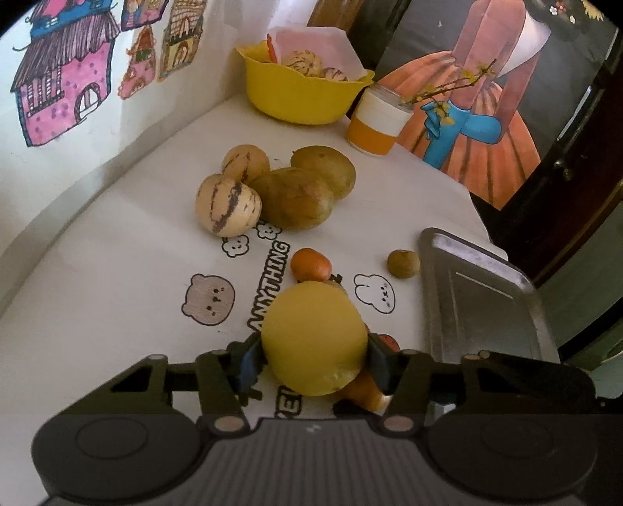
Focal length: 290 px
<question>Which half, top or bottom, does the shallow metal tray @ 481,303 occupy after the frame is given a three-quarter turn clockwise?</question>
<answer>Top</answer>
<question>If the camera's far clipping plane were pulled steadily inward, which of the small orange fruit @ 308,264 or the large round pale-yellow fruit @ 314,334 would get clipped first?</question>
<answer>The small orange fruit</answer>
